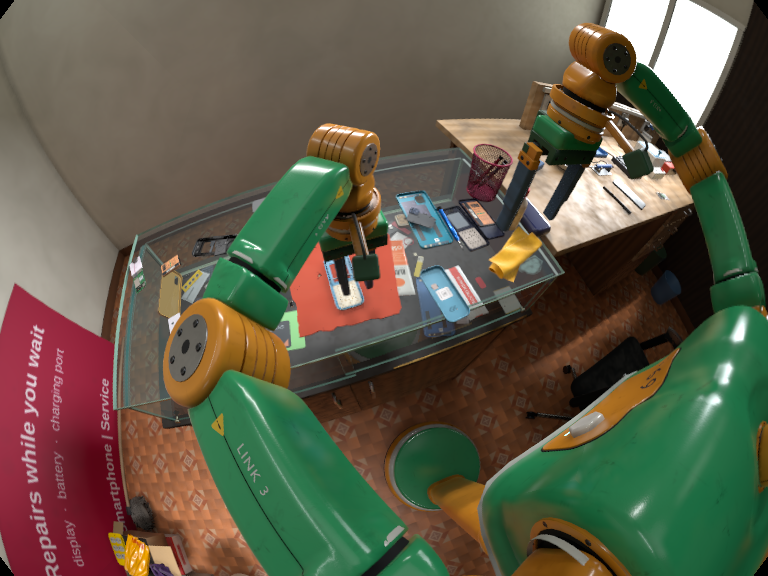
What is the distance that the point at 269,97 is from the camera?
1.34 m

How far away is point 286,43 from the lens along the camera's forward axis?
3.566 ft

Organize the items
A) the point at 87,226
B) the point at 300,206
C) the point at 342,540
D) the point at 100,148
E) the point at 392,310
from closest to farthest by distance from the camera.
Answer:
the point at 342,540, the point at 300,206, the point at 392,310, the point at 100,148, the point at 87,226

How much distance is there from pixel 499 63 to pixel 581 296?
5.933ft

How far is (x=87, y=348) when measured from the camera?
1.01 metres

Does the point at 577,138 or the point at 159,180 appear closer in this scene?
the point at 577,138

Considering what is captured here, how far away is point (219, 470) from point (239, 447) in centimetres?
2.1

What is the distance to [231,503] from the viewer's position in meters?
0.09

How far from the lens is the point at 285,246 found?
0.18 metres

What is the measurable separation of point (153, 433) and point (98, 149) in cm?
179.1

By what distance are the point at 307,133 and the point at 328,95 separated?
0.30 meters

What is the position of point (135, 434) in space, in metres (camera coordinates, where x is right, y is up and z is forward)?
(-1.460, -0.861, 1.038)

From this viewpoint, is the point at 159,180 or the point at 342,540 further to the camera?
the point at 159,180

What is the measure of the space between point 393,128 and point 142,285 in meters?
1.90

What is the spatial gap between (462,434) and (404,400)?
0.35 metres

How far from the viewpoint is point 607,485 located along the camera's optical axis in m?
0.07

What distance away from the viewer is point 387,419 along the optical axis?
1.22 m

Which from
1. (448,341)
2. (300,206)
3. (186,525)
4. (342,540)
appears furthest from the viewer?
(186,525)

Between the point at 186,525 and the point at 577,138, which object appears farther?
the point at 186,525

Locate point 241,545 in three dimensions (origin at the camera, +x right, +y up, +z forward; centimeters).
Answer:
(-68.5, -123.8, 82.7)

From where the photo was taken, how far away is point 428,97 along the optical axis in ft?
5.53

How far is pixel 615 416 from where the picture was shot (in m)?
0.13

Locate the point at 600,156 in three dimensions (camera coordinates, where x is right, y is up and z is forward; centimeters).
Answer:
(87.1, 52.9, 81.4)
